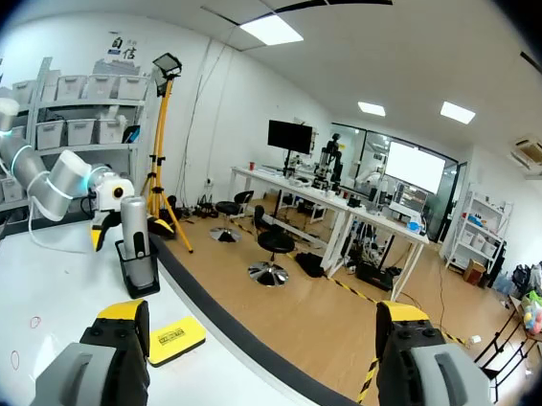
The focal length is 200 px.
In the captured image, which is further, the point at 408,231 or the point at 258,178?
the point at 258,178

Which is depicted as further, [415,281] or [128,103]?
[415,281]

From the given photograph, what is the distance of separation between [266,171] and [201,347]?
7.955 feet

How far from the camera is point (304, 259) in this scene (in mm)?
2082

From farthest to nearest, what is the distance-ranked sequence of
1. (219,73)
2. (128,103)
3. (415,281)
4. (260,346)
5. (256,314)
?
(219,73)
(415,281)
(128,103)
(256,314)
(260,346)

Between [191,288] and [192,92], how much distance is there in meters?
2.690

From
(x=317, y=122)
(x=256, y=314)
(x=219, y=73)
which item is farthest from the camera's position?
(x=317, y=122)

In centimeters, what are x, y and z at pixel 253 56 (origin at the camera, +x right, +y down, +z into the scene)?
(-27.2, -253.9, 282.2)

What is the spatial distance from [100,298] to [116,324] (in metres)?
0.366

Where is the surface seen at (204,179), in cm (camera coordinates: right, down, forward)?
(-98.4, -35.8, 287.8)

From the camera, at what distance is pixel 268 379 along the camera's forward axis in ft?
0.719

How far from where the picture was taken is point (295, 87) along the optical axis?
12.803ft

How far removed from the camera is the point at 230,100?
2.794 meters

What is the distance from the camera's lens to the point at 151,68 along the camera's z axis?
1657 millimetres

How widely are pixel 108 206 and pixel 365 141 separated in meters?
5.926

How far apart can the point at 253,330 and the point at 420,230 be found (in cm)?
157.6

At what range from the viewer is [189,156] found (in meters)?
2.568

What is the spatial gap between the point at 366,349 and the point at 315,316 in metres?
0.492

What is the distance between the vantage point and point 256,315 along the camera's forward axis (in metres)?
1.261

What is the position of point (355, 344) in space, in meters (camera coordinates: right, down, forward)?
(0.618, 0.983, 1.081)

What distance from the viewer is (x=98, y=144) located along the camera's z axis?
4.187 ft

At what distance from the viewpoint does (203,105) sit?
2.489 m

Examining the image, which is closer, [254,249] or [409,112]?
[254,249]
